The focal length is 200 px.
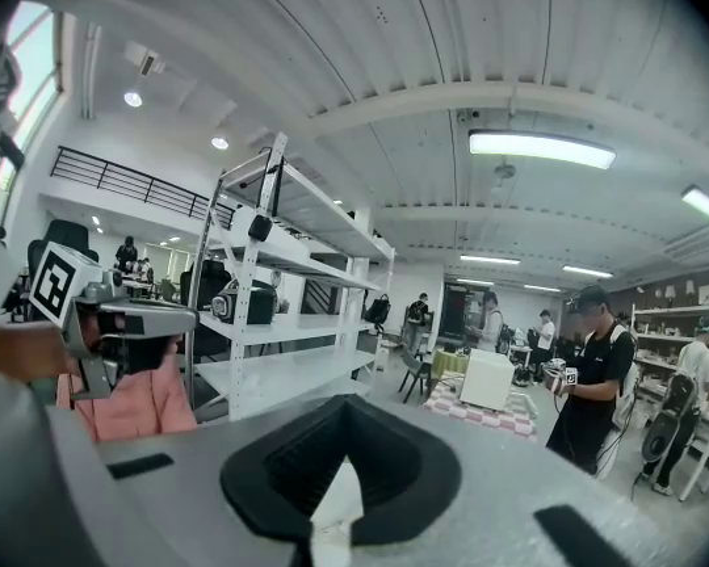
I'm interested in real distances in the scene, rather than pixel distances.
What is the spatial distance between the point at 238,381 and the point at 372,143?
7.932 feet

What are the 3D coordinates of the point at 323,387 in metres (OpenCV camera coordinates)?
(-0.363, 1.241, 2.146)

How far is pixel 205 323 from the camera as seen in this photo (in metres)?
0.928

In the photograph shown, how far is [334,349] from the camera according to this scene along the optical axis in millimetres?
2418

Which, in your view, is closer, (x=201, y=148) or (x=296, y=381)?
(x=296, y=381)

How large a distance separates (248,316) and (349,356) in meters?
1.482

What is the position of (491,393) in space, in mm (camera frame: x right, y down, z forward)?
(761, 585, 871)

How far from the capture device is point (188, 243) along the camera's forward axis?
6.155 meters

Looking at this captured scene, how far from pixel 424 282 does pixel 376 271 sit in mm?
1552

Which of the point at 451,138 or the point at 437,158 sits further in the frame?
the point at 437,158

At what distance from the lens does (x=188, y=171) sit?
15.718 feet

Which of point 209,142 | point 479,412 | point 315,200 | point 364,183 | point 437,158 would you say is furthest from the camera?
point 209,142

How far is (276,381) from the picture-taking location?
3.843 ft

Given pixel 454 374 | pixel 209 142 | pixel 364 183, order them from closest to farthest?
1. pixel 454 374
2. pixel 364 183
3. pixel 209 142

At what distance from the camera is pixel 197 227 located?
5.575 metres

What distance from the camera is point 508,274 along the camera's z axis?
5052 millimetres

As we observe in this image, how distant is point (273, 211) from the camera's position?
82.9cm

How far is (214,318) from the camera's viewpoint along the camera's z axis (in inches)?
38.97

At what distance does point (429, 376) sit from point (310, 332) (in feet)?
6.101

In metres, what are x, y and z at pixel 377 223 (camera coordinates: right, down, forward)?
(0.484, -1.258, 4.097)

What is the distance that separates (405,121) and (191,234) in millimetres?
7152

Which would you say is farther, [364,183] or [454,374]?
[364,183]

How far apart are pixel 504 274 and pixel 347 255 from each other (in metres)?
5.108
